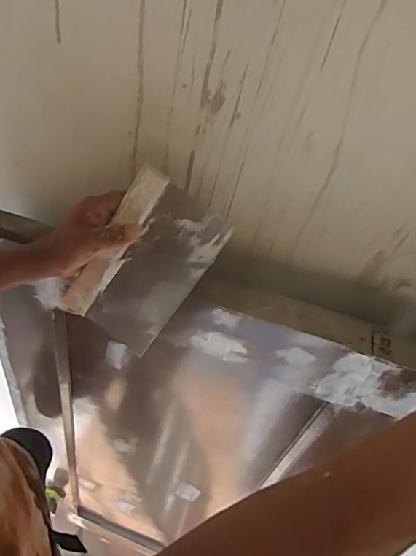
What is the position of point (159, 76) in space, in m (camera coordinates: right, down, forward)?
(-0.054, -0.209, 0.469)

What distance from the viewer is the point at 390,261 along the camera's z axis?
0.596 meters

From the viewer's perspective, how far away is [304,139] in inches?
19.56

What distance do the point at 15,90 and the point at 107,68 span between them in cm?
12.1

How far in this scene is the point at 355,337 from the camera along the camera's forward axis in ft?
1.822

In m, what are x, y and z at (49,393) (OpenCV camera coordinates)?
(-0.304, 0.213, 0.858)

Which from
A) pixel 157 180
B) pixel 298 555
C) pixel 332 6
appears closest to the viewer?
pixel 298 555

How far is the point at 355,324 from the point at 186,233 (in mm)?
223

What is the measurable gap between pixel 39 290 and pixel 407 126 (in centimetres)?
47.1

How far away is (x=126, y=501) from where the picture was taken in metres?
1.268

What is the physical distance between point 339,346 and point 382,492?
0.257m

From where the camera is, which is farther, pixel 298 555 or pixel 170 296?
pixel 170 296

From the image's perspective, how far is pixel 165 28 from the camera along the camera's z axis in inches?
17.09

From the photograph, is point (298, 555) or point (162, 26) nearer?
point (298, 555)

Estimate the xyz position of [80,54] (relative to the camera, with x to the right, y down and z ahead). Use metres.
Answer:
(-0.136, -0.235, 0.466)

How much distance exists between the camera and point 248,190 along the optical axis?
556 mm

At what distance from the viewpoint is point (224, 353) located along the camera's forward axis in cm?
61.4

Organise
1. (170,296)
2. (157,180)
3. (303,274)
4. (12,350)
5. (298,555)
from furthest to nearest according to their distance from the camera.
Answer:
1. (12,350)
2. (303,274)
3. (170,296)
4. (157,180)
5. (298,555)

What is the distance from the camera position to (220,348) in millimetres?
609

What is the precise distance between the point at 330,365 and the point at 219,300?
0.152 metres

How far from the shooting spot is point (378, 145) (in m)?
0.491

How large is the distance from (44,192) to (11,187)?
0.051 metres

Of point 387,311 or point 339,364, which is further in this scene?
point 387,311
